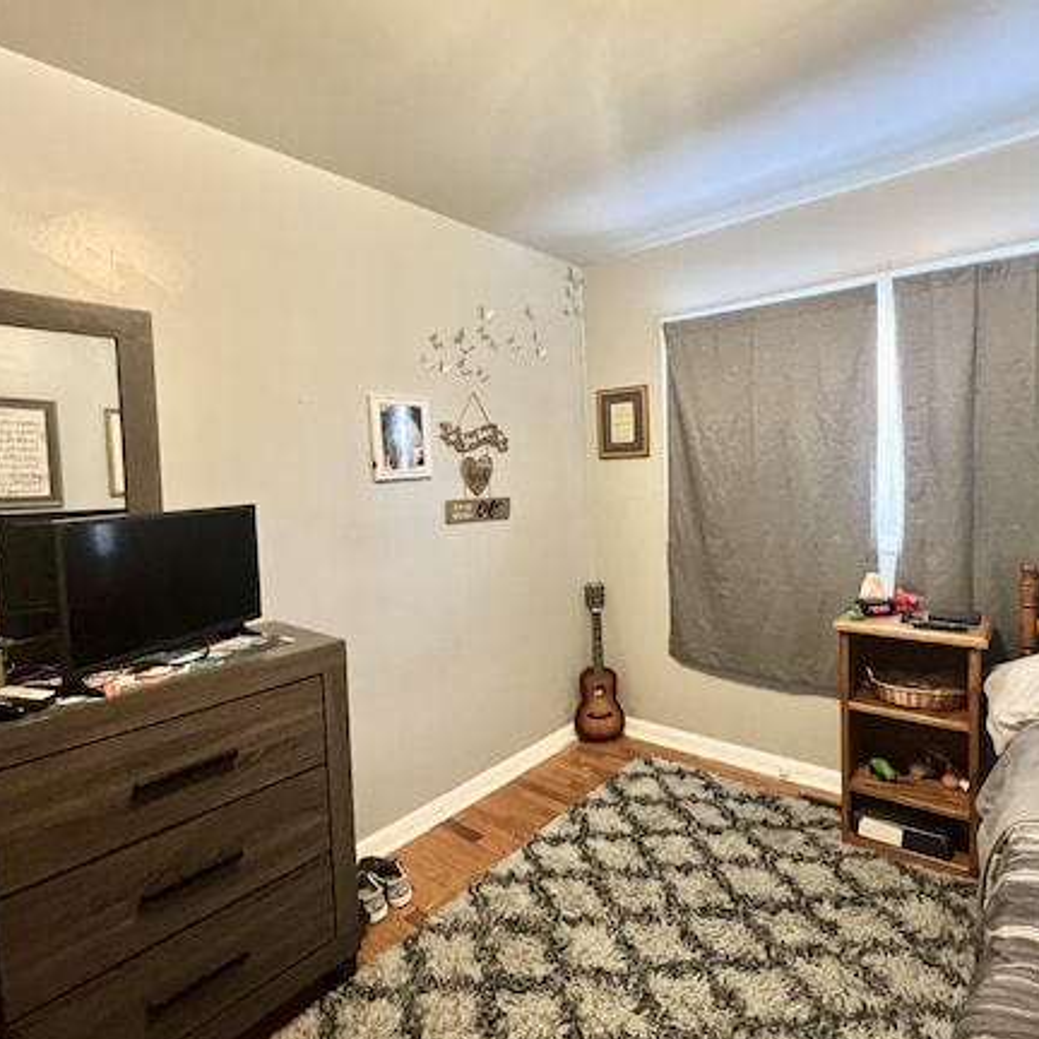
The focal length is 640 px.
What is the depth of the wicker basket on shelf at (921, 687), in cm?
220.8
